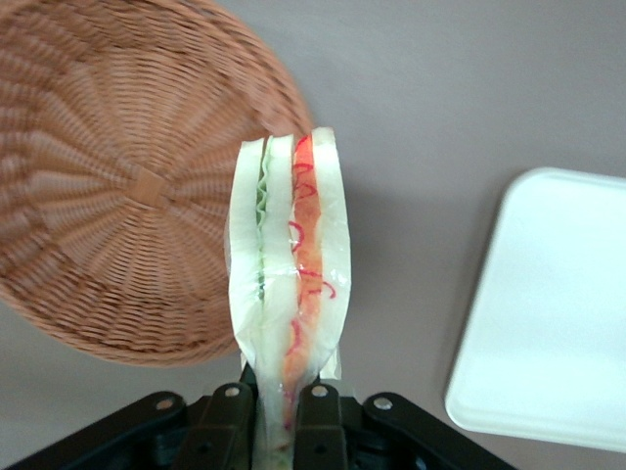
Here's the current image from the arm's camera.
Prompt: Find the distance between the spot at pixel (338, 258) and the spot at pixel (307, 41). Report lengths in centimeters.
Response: 22.6

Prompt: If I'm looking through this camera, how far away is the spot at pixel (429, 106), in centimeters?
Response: 30.8

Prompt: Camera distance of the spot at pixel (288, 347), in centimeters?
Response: 13.0

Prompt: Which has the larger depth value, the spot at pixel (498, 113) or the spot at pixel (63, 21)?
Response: spot at pixel (498, 113)

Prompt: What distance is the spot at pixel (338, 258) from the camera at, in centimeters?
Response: 13.9

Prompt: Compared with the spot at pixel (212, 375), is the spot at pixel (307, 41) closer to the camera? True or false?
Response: true

